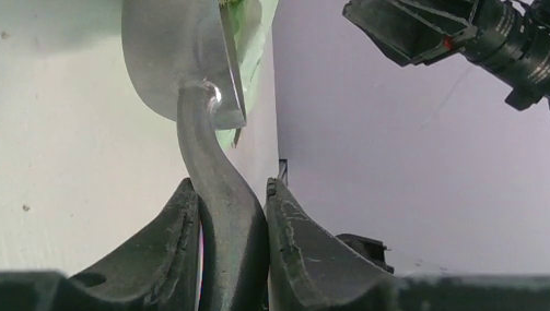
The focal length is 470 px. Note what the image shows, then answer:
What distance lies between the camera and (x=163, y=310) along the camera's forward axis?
7.0cm

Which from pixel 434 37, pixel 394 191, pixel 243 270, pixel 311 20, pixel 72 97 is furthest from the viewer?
pixel 394 191

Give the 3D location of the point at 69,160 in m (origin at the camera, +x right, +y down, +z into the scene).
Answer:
(-0.092, 0.002, 0.204)

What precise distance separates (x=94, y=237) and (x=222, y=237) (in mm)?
134

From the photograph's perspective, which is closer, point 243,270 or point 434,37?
point 243,270

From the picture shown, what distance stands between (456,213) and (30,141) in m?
0.785

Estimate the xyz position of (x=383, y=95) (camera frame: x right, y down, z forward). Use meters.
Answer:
(0.178, -0.101, 0.795)

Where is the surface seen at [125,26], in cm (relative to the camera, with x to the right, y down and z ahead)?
(-5.4, -4.6, 16.3)

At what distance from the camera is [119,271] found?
3.02 inches

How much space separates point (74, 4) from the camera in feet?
0.674

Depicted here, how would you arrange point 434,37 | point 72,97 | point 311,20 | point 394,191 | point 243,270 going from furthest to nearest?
point 394,191
point 311,20
point 434,37
point 72,97
point 243,270

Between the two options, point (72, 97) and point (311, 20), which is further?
point (311, 20)

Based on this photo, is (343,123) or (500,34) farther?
(343,123)

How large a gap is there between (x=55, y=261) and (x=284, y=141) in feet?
2.192

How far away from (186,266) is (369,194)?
2.578ft

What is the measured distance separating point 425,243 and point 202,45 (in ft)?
2.599

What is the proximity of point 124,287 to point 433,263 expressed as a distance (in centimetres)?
88.0

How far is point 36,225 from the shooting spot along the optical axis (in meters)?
0.182

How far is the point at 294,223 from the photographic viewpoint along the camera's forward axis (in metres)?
0.105

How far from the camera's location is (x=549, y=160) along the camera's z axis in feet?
2.572

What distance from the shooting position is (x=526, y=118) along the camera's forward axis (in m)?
0.769

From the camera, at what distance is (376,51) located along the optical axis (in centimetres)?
77.3

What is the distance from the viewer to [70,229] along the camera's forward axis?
0.206 meters
